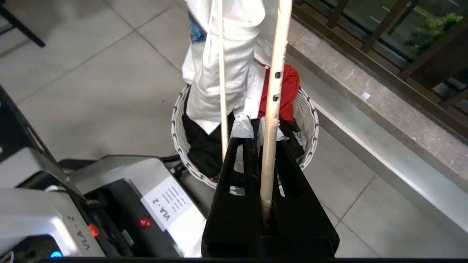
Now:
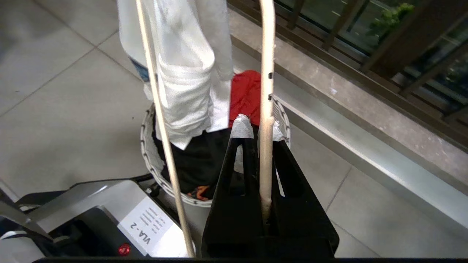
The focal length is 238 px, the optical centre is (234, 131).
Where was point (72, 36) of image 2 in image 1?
[115, 18]
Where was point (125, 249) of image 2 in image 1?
[146, 222]
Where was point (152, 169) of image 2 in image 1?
[179, 150]
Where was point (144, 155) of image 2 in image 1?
[173, 136]
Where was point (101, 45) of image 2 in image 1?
[140, 28]
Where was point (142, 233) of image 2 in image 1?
[162, 209]
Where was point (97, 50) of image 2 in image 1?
[136, 33]
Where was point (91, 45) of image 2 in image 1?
[131, 27]
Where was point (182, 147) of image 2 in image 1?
[209, 132]
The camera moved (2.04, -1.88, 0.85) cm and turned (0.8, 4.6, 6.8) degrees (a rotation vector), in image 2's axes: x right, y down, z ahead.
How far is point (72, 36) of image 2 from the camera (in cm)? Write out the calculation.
In image 1: (115, 18)
Lens distortion: small
Without the rotation = (115, 18) rotated by (-0.8, -4.6, -6.8) degrees = (78, 33)
Disparity in x = 78 − 72 = 6 px, too small to triangulate
Estimated depth ≈ 107.9 cm
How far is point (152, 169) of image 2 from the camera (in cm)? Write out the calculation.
In image 1: (179, 150)
Lens distortion: small
Without the rotation = (179, 150) rotated by (-0.8, -4.6, -6.8) degrees = (161, 161)
Disparity in x = 161 − 152 = 9 px, too small to triangulate
Estimated depth ≈ 54.8 cm
